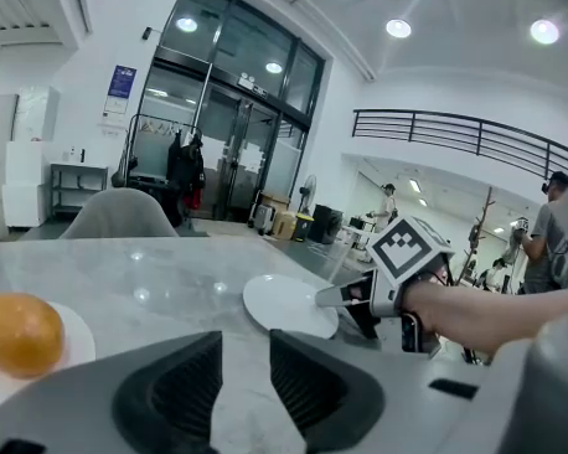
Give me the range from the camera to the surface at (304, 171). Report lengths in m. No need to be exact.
In camera coordinates, the surface at (304, 171) has a depth of 4.37 meters.
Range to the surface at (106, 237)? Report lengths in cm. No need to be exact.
Seen from the camera, the surface at (106, 237) lies at a depth of 47 centimeters.
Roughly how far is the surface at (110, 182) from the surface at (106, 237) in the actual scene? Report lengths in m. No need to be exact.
The straight-line distance between the surface at (110, 182) and the surface at (106, 237) is 2.27 meters.
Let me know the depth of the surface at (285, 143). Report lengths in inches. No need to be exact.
Looking through the camera, the surface at (285, 143) is about 163 inches away.
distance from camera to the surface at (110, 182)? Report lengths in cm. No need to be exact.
In this image, the depth of the surface at (110, 182) is roughly 184 centimeters.
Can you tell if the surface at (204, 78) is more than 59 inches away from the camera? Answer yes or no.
Yes
